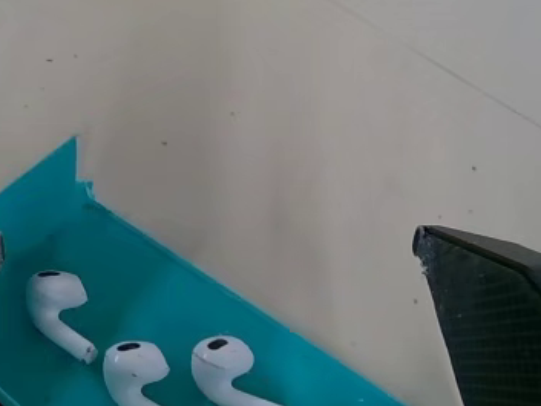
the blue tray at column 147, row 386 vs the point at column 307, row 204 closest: blue tray at column 147, row 386
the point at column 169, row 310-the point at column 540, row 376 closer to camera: point at column 540, row 376
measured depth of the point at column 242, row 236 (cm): 21
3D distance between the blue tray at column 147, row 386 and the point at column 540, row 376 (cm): 12
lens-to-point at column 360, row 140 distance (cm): 25
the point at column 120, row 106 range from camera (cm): 25
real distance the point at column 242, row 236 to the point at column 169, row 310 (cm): 4
